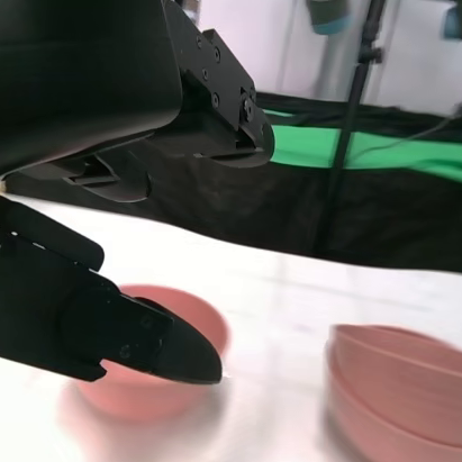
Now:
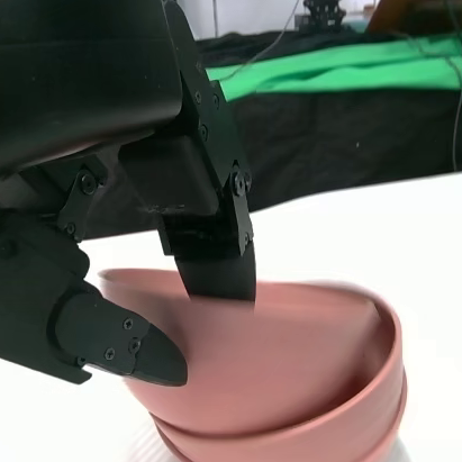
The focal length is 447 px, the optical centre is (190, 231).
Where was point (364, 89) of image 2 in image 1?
out of view
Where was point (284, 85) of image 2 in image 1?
[439, 170]
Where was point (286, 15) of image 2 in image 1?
[450, 103]
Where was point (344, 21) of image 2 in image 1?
out of view
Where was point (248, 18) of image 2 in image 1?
[410, 95]
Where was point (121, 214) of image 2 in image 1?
[256, 236]
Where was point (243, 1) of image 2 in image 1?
[409, 79]
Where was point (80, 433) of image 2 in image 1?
[236, 374]
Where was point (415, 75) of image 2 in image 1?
out of view
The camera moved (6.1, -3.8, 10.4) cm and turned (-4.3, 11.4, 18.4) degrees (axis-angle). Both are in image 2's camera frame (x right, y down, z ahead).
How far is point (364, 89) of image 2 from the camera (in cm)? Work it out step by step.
Same point in image 1: out of view, so can't triangulate
Depth ≈ 71.3 cm
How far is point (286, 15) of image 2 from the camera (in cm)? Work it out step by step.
Same point in image 1: (450, 103)
Lens distortion: small
With the camera's turn undone = (450, 103) rotated by (4.3, -11.4, -18.4) degrees = (295, 19)
Shift in x = 295 − 286 = 9 px, too small to triangulate
Depth ≈ 179.4 cm
